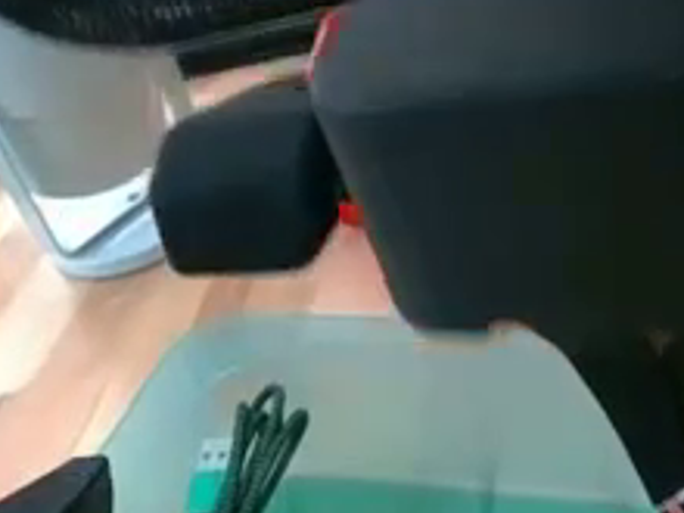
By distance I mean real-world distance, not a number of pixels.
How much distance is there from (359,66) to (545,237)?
0.085 ft

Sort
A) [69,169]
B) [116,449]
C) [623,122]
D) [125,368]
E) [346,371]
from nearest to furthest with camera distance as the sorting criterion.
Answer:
[623,122]
[116,449]
[346,371]
[125,368]
[69,169]

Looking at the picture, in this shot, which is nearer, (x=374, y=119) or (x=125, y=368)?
(x=374, y=119)

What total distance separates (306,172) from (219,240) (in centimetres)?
2.2

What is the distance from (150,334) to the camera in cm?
46.0

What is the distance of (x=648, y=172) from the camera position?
0.308ft

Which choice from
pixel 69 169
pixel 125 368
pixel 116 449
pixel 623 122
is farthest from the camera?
pixel 69 169

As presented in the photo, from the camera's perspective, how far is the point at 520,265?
10.6cm

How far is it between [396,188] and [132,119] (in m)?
0.400

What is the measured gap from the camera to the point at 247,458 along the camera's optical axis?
0.323 meters

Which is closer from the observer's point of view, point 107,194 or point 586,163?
point 586,163

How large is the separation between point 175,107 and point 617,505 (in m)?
0.309

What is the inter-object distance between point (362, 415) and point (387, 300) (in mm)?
92

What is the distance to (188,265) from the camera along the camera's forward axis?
0.611 ft

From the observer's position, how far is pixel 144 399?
319 millimetres

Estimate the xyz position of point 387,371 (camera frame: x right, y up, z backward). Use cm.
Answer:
(1.5, -3.9, -33.9)

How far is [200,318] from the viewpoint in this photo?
0.460m

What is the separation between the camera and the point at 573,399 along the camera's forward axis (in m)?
0.344

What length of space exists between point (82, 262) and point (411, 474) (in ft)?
0.806

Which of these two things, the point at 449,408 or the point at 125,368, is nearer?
the point at 449,408

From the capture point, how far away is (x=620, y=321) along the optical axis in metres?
0.105

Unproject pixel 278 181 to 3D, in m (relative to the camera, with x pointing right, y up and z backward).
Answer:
(-0.011, 0.012, -0.170)

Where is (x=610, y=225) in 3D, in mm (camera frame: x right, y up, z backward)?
(26, 3, -99)
